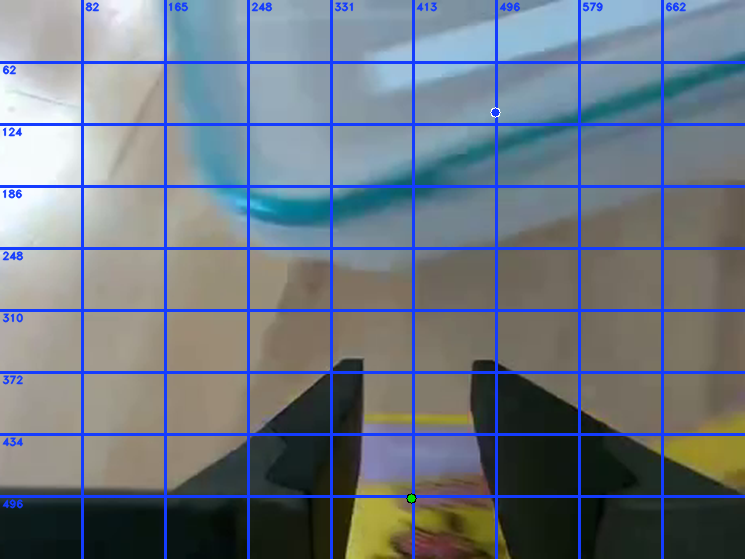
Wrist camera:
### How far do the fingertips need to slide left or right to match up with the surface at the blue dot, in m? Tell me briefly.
Best guess: 0.037 m to the right.

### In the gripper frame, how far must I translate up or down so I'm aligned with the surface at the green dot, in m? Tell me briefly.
Approximately 0.051 m down.

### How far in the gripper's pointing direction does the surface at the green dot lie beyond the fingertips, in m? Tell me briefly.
Looks like 0.024 m.

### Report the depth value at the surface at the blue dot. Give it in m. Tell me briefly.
0.193 m.

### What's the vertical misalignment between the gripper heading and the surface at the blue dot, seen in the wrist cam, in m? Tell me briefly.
Around 0.053 m up, I think.

